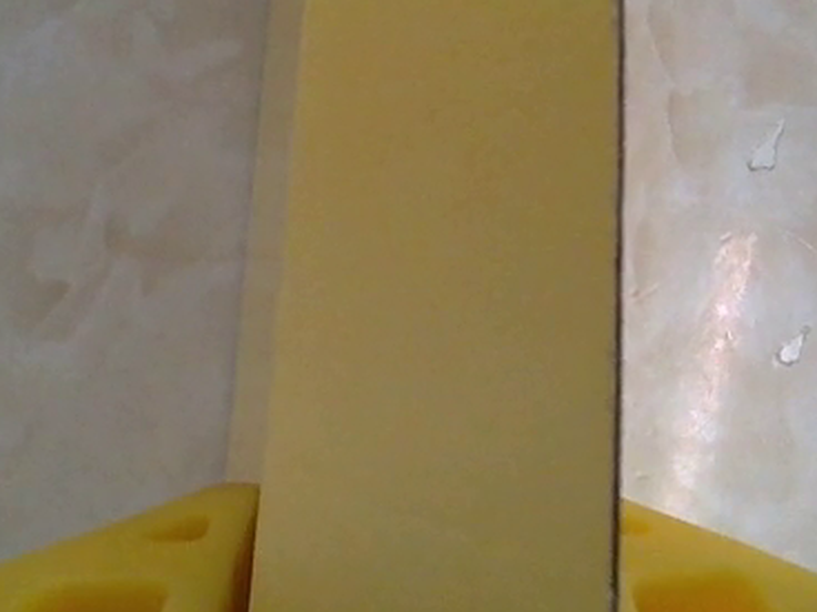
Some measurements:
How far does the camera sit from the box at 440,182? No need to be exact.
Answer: The distance between the lens and the box at 440,182 is 7 cm.
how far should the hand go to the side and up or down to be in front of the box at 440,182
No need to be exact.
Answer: The in-plane displacement between the gripper axis and the box at 440,182 amounts to 0 cm to the right and 4 cm up.
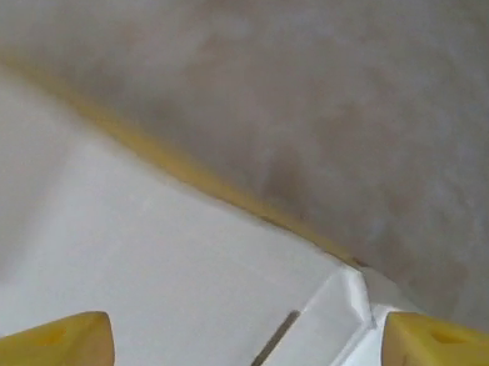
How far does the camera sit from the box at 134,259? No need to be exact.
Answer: The distance between the lens and the box at 134,259 is 27 cm.
